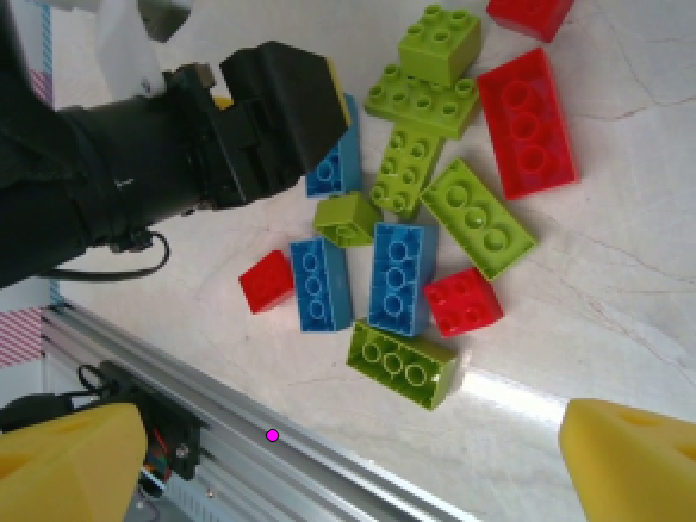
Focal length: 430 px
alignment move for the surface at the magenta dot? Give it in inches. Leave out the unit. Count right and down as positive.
(-2.5, 8.8)

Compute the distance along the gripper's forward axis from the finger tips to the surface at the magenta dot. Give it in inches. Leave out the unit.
7.7

